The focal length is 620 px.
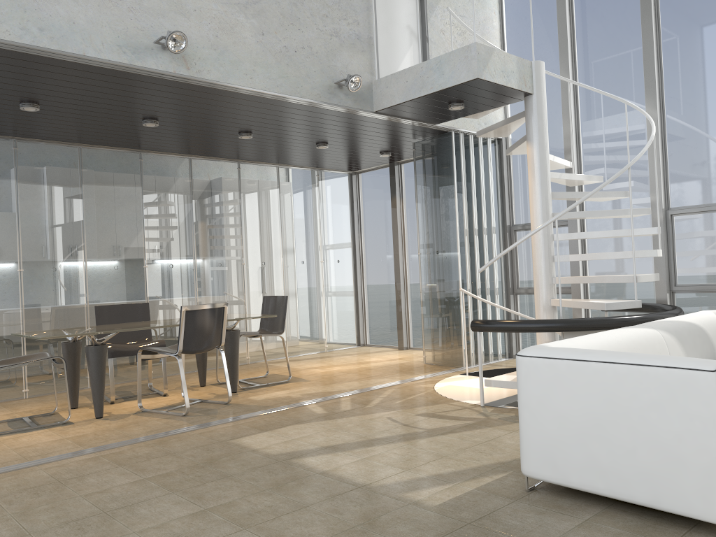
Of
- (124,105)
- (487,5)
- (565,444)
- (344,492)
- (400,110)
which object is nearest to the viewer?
(565,444)

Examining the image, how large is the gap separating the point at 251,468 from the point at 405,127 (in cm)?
430

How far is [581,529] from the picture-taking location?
2599 mm

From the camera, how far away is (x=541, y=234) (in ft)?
18.7

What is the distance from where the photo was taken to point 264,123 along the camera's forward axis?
20.7 feet

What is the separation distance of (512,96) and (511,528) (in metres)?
4.21

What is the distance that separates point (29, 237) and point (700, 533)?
638 cm

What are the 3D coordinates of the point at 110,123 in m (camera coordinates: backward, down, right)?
(-6.02, -1.41, -2.40)

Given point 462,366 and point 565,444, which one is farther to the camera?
point 462,366

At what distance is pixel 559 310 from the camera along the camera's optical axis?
23.5ft

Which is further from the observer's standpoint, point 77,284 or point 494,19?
point 494,19

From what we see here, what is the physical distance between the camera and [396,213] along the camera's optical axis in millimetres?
8886

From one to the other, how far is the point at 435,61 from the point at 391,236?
3.90 metres

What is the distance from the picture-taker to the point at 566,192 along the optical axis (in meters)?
5.88

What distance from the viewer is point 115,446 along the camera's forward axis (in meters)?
4.28

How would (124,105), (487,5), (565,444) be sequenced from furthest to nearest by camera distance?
1. (487,5)
2. (124,105)
3. (565,444)

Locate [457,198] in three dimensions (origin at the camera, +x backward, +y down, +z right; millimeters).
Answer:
(-7107, -797, 1142)

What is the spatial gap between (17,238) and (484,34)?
5.66 m

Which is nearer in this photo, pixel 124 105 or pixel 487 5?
pixel 124 105

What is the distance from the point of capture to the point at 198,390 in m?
6.39

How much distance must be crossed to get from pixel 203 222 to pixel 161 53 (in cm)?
343

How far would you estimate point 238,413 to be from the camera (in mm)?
5188

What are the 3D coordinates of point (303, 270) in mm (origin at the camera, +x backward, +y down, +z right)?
(-8871, 35, -785)
